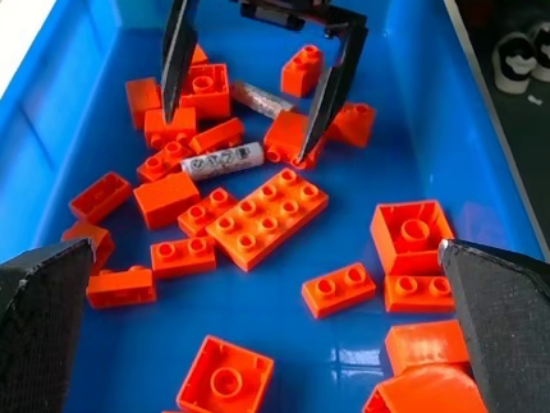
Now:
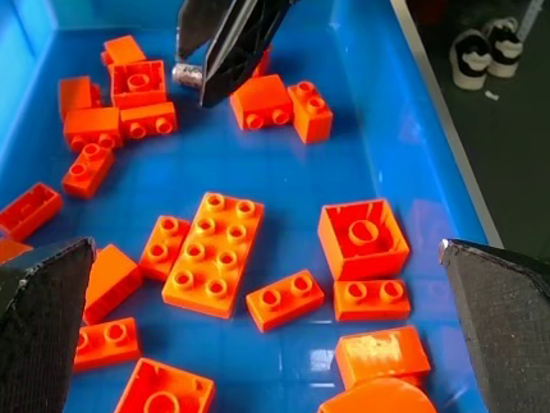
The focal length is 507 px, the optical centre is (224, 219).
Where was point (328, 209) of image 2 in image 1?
[382, 207]
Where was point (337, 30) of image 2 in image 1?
[390, 36]
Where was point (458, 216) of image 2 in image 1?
[511, 221]
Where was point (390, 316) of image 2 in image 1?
[439, 309]
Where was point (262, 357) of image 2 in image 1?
[317, 341]
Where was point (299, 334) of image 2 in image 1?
[352, 322]
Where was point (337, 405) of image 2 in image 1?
[390, 387]
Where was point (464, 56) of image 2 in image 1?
[508, 59]
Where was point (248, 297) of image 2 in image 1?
[305, 285]
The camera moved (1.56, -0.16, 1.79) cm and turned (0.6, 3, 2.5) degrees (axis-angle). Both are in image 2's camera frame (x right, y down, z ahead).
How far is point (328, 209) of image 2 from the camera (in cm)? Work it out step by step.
Match in image 1: (382, 207)
Lens distortion: small
With the camera's turn undone = (382, 207) rotated by (-0.6, -3, -2.5) degrees = (353, 206)
Parallax in x = 353 − 328 = 25 px
Pixels from centre = 353 − 224 = 129 px
Depth = (focal length × move right − pixels from centre × move ahead) ÷ parallax = (507 × 1.56 − 129 × 1.79) ÷ 25 = (790.92 − 230.91) ÷ 25 = 560.01 ÷ 25 = 22.4 cm
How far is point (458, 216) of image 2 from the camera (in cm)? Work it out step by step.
Match in image 1: (511, 221)
Lens distortion: small
With the camera's turn undone = (511, 221) rotated by (-0.6, -3, -2.5) degrees = (477, 215)
Parallax in x = 477 − 458 = 19 px
Pixels from centre = 477 − 224 = 253 px
Depth = (focal length × move right − pixels from centre × move ahead) ÷ parallax = (507 × 1.56 − 253 × 1.79) ÷ 19 = (790.92 − 452.87) ÷ 19 = 338.05 ÷ 19 = 17.8 cm
